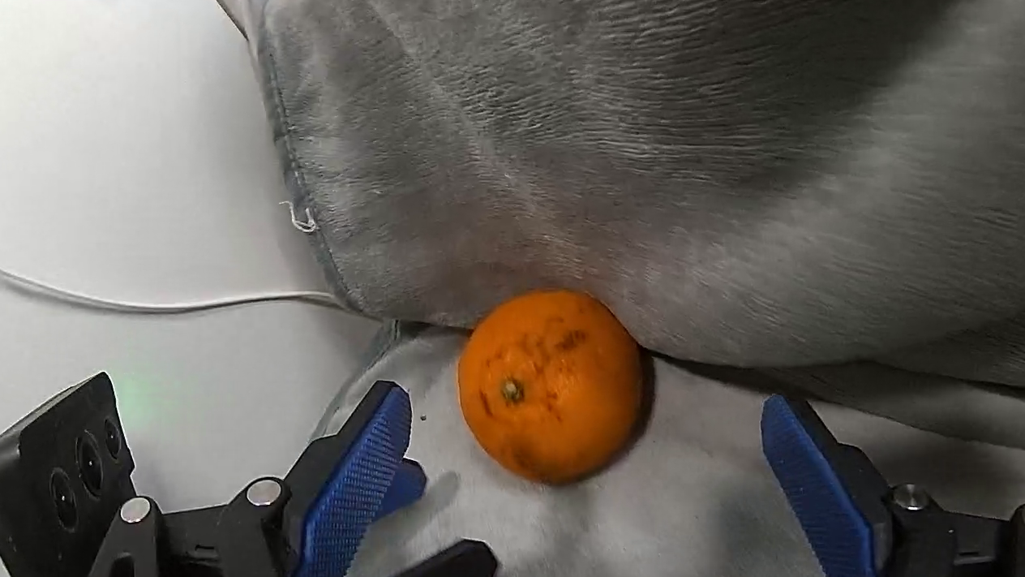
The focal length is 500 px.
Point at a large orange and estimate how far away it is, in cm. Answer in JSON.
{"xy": [547, 376], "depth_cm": 16.3}
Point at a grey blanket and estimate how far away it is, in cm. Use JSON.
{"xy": [836, 61], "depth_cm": 6.9}
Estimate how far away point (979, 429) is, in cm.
11.9
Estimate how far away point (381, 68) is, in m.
0.155
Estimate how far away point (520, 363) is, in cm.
16.8
